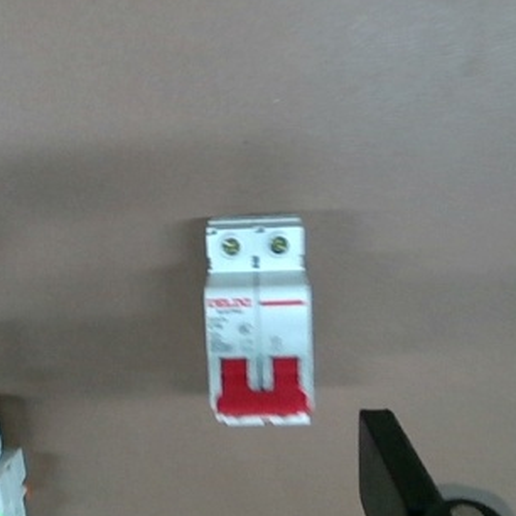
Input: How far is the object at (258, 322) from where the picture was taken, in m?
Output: Approximately 0.226 m.
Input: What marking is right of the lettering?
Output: There is a short, straight red line on the white front.
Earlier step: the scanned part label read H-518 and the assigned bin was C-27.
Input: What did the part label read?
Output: The part label read H-518.
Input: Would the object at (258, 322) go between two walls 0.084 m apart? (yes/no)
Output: Yes.
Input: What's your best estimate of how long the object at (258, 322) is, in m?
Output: Approximately 0.075 m.
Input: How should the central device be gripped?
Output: By its two long sides, gently.
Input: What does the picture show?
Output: A white two-pole breaker with a red switch lies on a plain brownish surface, with a black gripper part at the lower right and part of another whitish object at the lower left.
